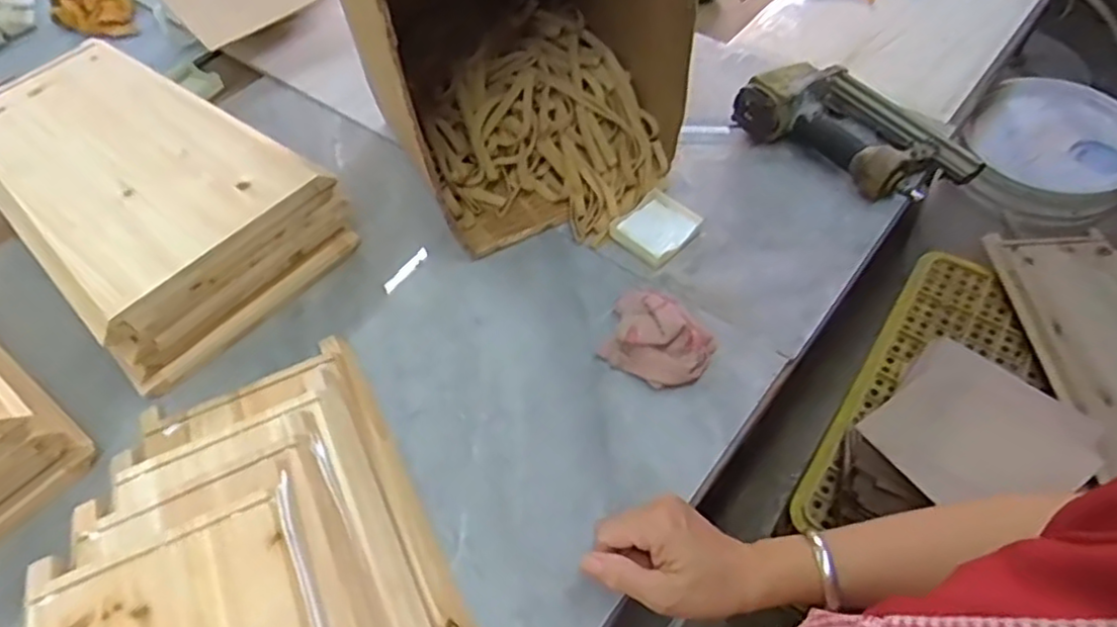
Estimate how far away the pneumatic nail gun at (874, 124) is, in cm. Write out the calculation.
Edges: (755, 75), (967, 184)
Real size ≈ 26.7 cm
Size in the image = √((967 - 755)² + (184 - 75)²) = 238 px
Focal length ≈ 690 px
Depth = focal length × real size / size in the image = 690 × 26.7 / 238 = 77.4 cm
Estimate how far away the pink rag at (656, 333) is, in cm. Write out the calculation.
Edges: (614, 310), (711, 359)
Real size ≈ 10.0 cm
Size in the image = √((711 - 614)² + (359 - 310)²) = 109 px
Depth = focal length × real size / size in the image = 690 × 10.0 / 109 = 63.3 cm
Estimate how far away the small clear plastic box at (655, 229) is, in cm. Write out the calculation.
Edges: (609, 231), (702, 218)
Real size ≈ 10.0 cm
Size in the image = √((702 - 609)² + (231 - 218)²) = 94 px
Depth = focal length × real size / size in the image = 690 × 10.0 / 94 = 73.4 cm
